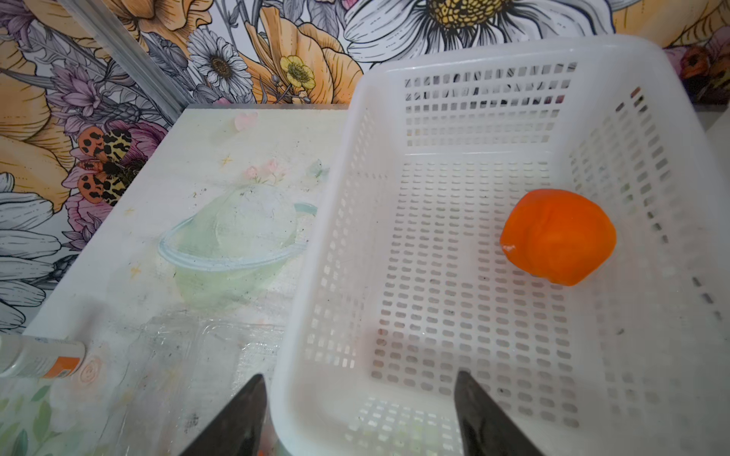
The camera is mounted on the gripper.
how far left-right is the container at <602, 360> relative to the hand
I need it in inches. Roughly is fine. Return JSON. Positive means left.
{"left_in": -8}
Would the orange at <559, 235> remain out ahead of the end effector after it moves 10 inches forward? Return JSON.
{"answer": false}
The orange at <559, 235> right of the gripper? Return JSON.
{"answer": true}
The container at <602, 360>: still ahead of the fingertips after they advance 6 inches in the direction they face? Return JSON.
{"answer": false}
